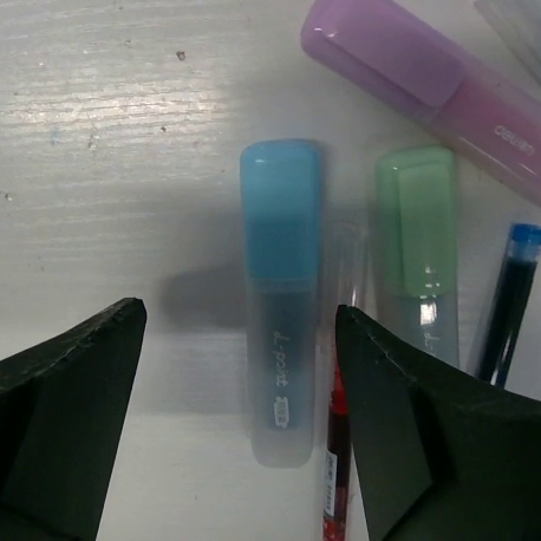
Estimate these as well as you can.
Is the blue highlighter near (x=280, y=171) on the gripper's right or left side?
Right.
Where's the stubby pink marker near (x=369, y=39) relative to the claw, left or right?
Right.
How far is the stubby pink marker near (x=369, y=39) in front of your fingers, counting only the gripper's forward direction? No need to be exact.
5 centimeters.
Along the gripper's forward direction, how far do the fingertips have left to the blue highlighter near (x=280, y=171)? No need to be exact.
3 centimeters.
